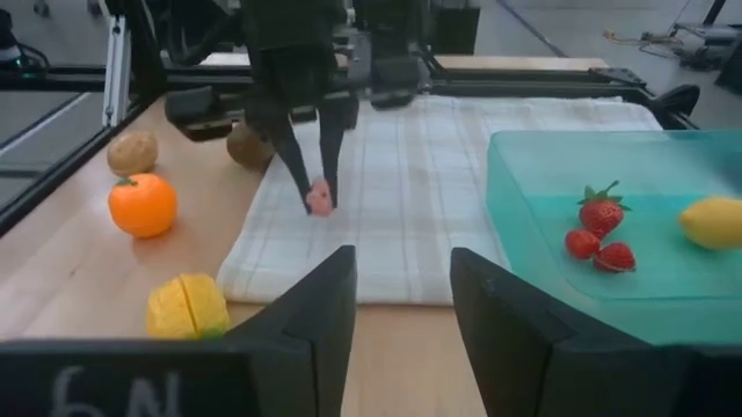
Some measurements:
Question: If the image's left-right axis were kept as is, which side of the strawberry at (x=601, y=212) would the lumpy yellow fruit at (x=187, y=306) be on: left or right?
Answer: Left.

Question: To blur out the lumpy yellow fruit at (x=187, y=306) for privacy, which half of the image should I blur, left or right?
Answer: Left.

Question: A person stands in front of the camera, facing it. Which of their hands, right or left, is nearer to the strawberry at (x=601, y=212)?
Answer: Left.

